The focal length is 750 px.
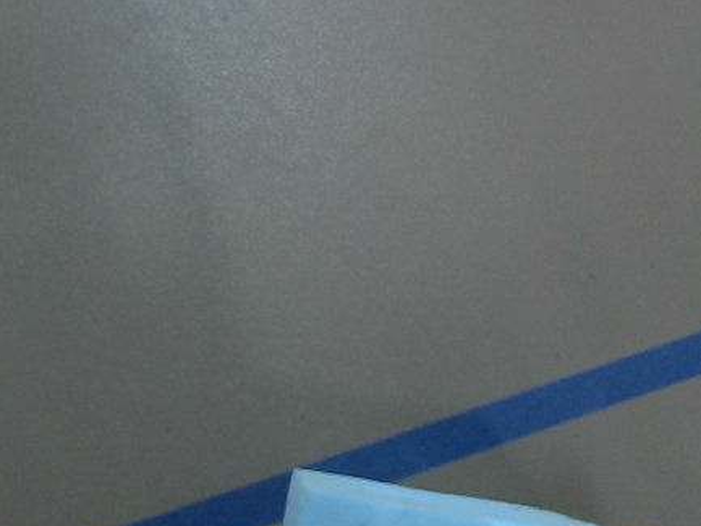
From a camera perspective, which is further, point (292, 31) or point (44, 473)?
point (292, 31)

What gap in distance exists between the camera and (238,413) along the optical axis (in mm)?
178

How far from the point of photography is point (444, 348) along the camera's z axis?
7.31 inches

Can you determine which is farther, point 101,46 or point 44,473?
point 101,46

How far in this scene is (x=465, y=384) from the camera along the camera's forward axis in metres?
0.184

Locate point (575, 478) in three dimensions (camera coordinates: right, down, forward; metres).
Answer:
(0.054, 0.052, 0.182)

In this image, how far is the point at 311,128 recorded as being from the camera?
195mm

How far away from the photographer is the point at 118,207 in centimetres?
18.6

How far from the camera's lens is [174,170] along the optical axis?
7.45 inches

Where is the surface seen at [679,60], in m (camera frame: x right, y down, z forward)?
(0.093, -0.058, 0.210)

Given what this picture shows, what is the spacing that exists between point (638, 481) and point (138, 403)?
4.76 inches

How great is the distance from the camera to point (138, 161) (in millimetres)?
189

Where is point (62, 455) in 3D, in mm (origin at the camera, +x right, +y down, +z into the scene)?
(-66, 44, 172)

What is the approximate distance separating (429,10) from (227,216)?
0.081 meters

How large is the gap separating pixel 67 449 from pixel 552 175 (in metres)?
0.138

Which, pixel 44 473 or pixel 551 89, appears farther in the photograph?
pixel 551 89

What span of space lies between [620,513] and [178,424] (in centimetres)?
10.7

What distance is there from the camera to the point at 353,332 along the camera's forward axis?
0.605 feet

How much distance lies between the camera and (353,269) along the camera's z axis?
188mm

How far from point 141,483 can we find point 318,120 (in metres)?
0.099
